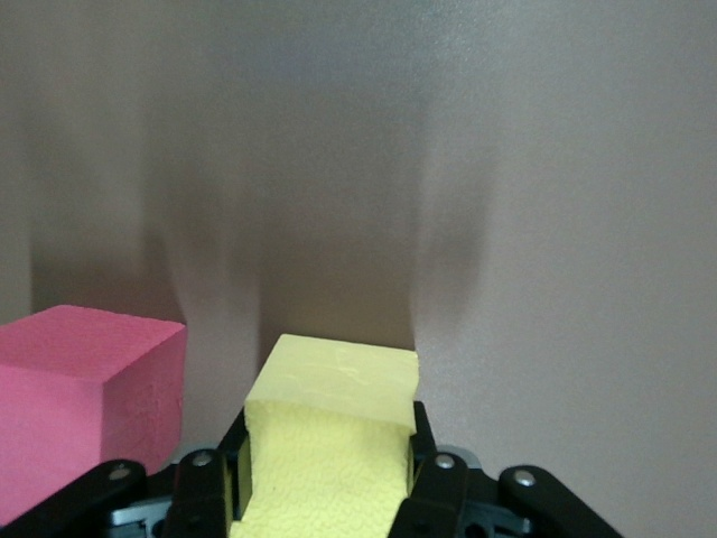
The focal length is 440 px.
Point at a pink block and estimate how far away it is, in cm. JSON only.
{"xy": [93, 378], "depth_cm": 13.8}
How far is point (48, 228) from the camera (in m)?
0.188
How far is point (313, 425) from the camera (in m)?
0.131
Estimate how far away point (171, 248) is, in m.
0.188
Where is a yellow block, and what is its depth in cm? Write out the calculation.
Pixel: (329, 404)
Edges: (250, 435), (407, 451)
Span in the image = √((407 - 250)² + (451 - 435)²) = 158 px
Real span ≈ 4.8 cm
Depth = focal length · real span / span in the image = 440 · 4.8 / 158 = 13.4 cm
